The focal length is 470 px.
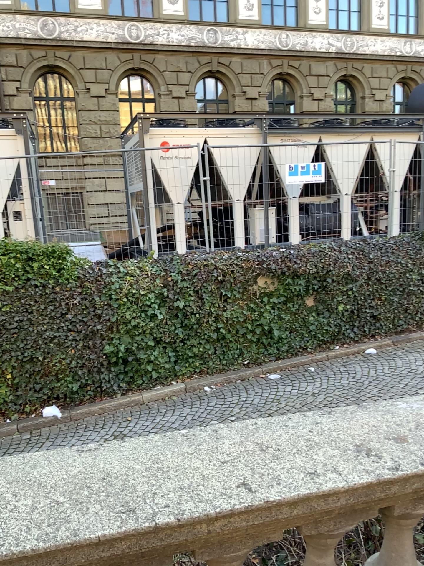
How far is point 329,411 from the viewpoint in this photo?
127 cm

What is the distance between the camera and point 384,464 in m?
1.02

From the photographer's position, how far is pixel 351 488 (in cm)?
99

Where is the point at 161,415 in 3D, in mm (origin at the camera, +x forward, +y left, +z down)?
(1285, 137, 381)

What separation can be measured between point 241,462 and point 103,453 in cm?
31

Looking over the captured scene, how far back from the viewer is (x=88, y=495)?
0.90m

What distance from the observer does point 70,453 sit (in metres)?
1.05

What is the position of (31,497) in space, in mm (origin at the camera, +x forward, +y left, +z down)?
(895, 345, 422)

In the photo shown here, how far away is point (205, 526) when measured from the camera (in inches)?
36.3

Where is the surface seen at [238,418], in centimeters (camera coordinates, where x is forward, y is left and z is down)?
(125, -7, 38)

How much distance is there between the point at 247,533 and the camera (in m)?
1.01

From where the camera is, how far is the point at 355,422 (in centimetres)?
120

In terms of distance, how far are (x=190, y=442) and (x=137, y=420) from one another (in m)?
0.22

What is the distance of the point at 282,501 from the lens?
95 centimetres
